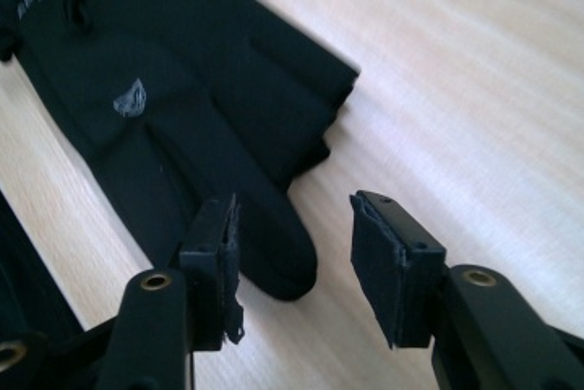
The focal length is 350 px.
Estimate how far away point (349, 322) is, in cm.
12.7
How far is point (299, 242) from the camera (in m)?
0.126
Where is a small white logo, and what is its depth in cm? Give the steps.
Location: (130, 103)
Edges: (120, 114), (145, 91)
Size in the image = sqrt((145 - 120)**2 + (114 - 91)**2) = 34 px
Actual size ~ 1.4 cm
Distance from the camera = focal length * actual size / size in the image = 350 * 1.4 / 34 = 14.4 cm
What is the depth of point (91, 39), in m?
0.153
